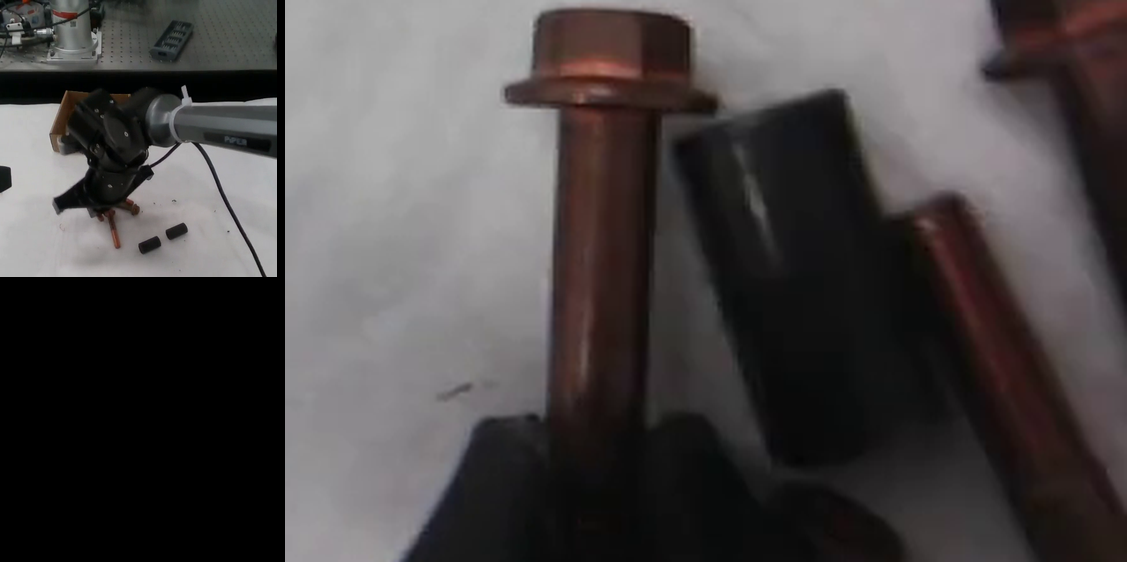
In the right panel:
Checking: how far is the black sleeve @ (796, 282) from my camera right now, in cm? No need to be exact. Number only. 12
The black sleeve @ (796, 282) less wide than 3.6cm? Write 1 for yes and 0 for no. 1
